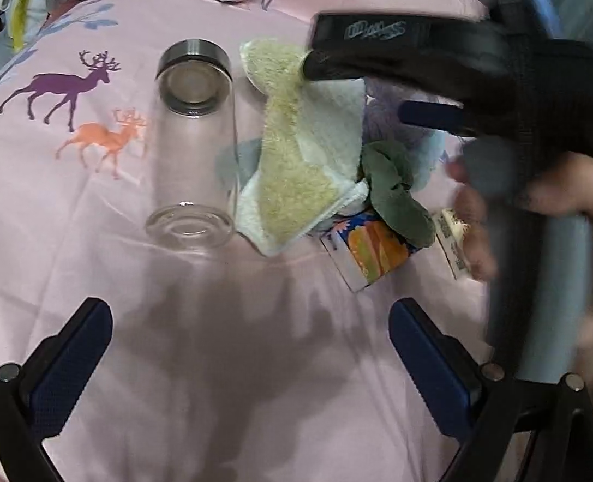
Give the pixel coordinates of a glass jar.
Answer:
[193, 155]

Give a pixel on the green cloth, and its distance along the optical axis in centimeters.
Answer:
(395, 188), 24.2 centimeters

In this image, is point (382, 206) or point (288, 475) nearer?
point (288, 475)

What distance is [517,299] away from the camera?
10.2 cm

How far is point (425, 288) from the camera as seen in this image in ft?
0.939

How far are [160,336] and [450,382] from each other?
16.0 centimetres

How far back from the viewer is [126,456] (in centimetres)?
13.8

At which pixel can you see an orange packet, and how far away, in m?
[373, 248], 0.247 m

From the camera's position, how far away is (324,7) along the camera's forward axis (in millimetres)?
481

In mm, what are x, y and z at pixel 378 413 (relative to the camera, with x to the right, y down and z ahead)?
(61, 124, 213)

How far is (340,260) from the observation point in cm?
25.3

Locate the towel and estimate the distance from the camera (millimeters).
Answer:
(303, 155), 212 millimeters

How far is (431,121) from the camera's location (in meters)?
0.205

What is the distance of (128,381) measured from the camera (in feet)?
0.521

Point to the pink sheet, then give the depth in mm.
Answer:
[155,362], 171 mm

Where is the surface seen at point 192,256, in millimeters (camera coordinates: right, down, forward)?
(-68, 11, 212)

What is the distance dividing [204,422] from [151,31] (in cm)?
38.3

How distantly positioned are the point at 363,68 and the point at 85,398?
214 mm

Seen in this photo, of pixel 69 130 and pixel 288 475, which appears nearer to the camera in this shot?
pixel 288 475

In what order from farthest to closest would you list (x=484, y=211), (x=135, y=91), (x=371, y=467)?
(x=135, y=91), (x=371, y=467), (x=484, y=211)

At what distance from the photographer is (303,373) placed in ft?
0.678

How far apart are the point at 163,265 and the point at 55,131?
0.141 metres
